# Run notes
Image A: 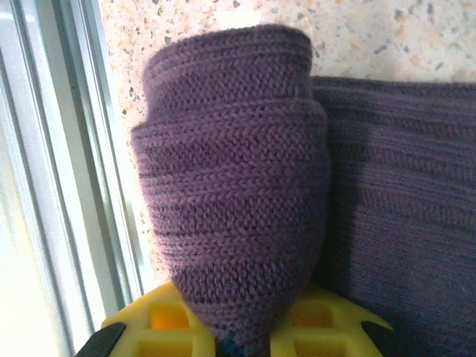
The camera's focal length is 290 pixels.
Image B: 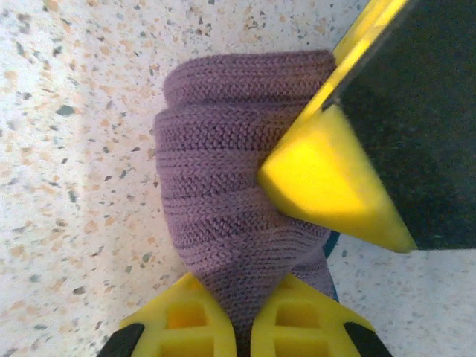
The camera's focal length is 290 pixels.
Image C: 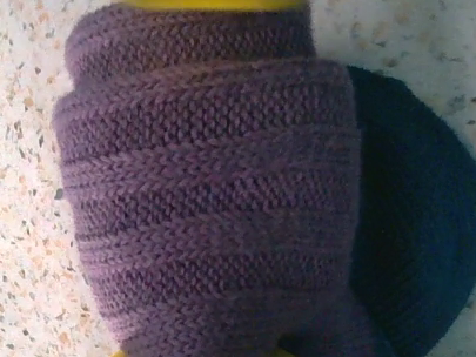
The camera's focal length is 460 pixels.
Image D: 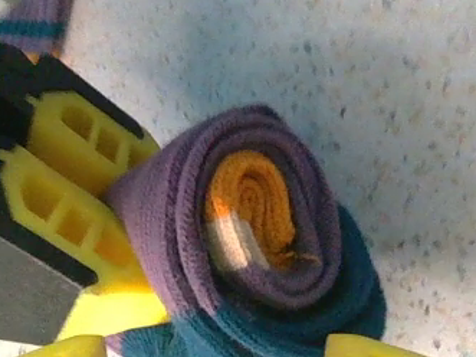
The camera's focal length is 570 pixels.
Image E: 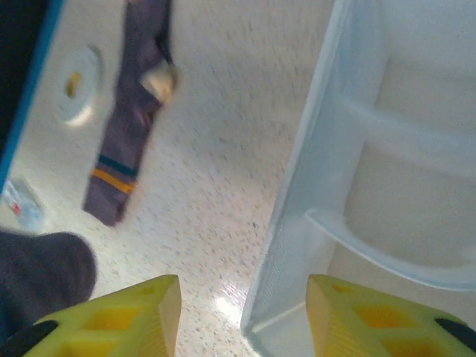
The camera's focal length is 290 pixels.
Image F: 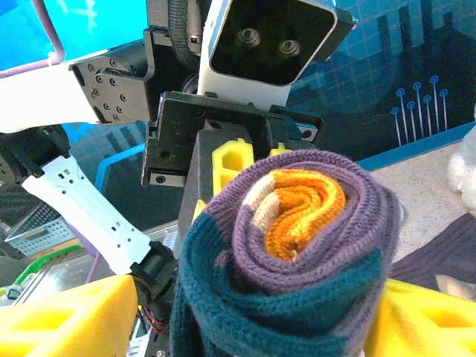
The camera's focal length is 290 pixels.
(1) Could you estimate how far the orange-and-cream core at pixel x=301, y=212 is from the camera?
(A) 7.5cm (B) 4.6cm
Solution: A
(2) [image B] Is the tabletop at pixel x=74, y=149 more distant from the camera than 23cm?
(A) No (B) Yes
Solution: A
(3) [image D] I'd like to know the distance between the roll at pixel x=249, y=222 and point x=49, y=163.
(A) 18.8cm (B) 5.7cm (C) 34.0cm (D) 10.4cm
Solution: B
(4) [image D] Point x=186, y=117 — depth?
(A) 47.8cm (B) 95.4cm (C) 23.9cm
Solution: C
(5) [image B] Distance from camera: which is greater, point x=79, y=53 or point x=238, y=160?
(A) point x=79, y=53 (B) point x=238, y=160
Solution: A
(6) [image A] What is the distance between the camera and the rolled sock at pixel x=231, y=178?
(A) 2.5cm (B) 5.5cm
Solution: B
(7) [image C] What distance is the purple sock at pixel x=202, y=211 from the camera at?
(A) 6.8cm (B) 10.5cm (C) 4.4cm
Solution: A
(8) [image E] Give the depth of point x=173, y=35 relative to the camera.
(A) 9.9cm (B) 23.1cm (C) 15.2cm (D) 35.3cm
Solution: D
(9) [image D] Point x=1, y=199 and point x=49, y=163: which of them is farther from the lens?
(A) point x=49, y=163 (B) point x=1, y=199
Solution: A
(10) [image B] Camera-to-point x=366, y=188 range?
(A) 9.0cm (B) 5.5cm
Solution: B
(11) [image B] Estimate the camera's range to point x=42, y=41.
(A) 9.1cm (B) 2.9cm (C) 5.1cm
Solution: A
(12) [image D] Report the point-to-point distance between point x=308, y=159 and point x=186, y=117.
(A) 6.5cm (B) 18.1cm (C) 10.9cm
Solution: C
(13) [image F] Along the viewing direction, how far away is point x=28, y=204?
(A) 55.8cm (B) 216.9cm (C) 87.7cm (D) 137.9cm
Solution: C
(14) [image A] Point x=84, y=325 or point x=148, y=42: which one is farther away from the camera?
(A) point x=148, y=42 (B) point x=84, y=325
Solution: B
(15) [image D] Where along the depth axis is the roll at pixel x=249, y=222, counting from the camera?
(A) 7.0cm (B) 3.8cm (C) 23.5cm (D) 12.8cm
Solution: D
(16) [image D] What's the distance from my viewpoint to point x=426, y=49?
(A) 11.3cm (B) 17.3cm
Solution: B
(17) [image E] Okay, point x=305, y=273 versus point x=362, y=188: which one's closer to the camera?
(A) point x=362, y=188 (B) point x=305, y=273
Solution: B
